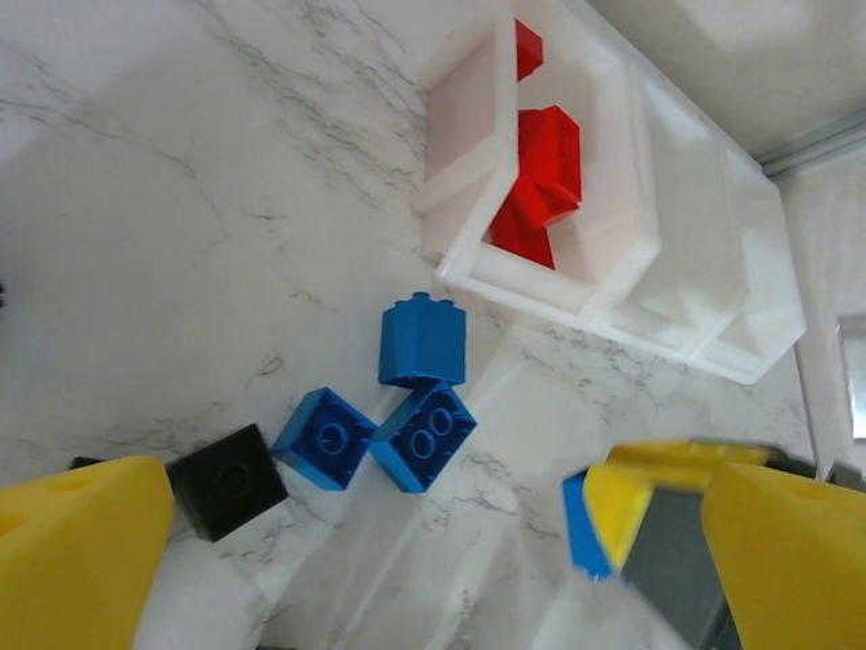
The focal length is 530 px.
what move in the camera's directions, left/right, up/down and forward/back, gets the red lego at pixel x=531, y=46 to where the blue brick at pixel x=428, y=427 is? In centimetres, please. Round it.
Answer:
left: 6 centimetres, then down: 21 centimetres, then back: 5 centimetres
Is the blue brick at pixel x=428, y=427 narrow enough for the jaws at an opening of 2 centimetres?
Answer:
no
